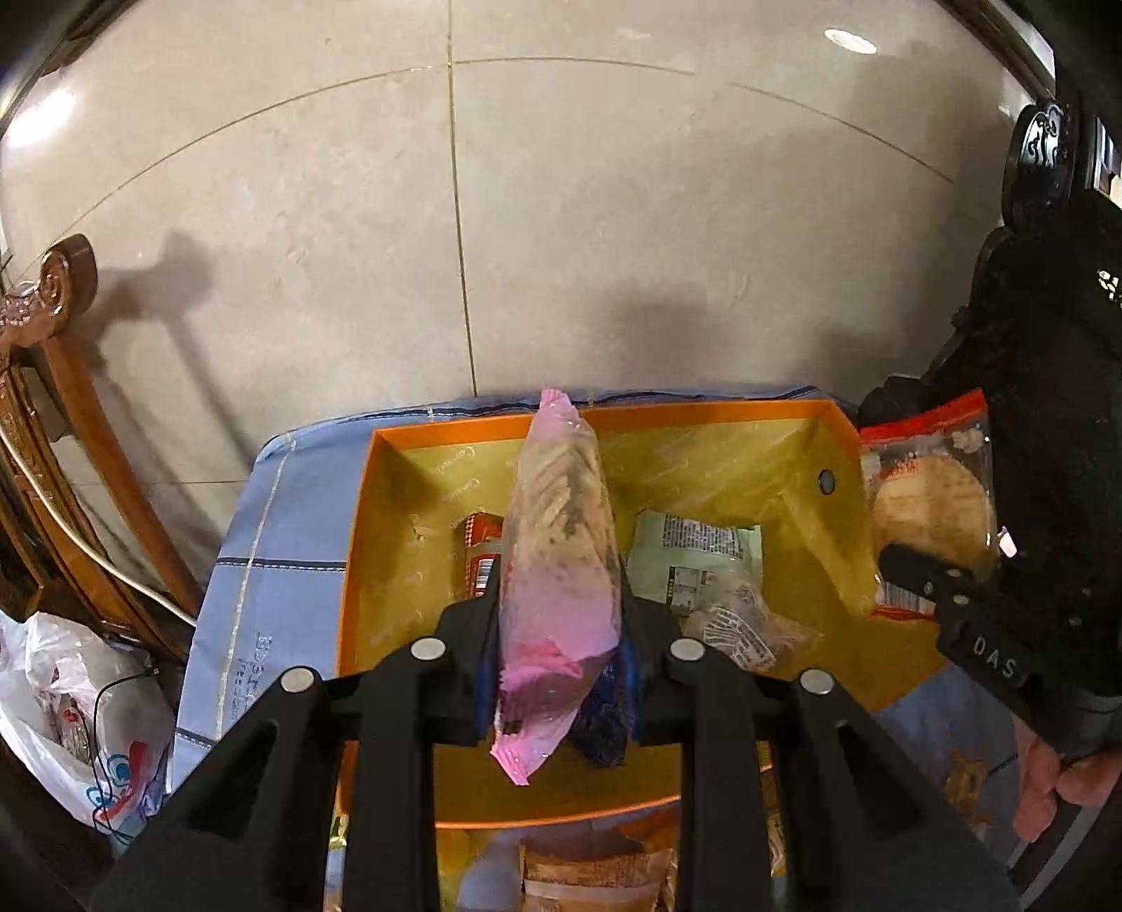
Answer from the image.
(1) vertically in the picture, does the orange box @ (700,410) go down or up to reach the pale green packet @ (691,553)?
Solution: Down.
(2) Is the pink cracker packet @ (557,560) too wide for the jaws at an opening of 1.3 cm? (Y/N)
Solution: Y.
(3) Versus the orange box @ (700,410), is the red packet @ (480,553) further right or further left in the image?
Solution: Left.
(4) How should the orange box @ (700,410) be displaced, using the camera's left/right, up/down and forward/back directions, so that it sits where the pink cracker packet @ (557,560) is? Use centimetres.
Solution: Left 9.7 cm / down 5.9 cm / back 17.5 cm.
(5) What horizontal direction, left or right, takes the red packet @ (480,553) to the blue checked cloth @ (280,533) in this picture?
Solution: Left.
